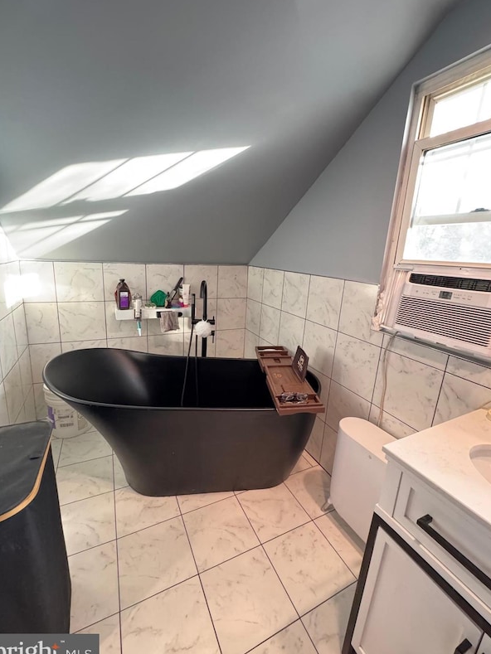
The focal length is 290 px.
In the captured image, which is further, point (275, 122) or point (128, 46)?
point (275, 122)

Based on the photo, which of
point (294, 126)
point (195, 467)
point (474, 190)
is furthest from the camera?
point (195, 467)

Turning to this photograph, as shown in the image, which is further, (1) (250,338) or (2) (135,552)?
(1) (250,338)

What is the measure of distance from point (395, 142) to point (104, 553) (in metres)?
2.47

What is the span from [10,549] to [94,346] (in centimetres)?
190

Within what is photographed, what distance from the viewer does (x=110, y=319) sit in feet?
8.16

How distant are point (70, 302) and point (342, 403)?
2172 mm

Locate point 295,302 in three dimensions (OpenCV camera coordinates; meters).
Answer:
(0.38, -0.19, 2.18)

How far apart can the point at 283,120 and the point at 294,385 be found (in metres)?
1.44

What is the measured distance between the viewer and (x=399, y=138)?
1351 mm

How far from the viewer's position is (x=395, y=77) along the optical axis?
1.31 metres

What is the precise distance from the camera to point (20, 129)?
45.5 inches

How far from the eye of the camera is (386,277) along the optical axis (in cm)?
149

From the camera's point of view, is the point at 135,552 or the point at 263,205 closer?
the point at 135,552

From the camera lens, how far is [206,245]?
7.96ft

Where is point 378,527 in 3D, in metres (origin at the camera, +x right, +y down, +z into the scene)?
(0.42, 0.63, 0.93)

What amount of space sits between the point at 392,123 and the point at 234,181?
885mm

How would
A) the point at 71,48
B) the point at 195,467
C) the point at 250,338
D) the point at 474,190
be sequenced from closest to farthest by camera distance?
the point at 71,48, the point at 474,190, the point at 195,467, the point at 250,338

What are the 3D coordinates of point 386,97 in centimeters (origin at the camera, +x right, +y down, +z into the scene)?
(70, -114, 138)

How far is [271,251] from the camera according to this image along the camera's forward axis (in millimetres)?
2460

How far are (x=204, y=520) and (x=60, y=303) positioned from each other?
1879mm

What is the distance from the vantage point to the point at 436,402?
1313mm

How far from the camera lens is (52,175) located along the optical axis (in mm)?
1440
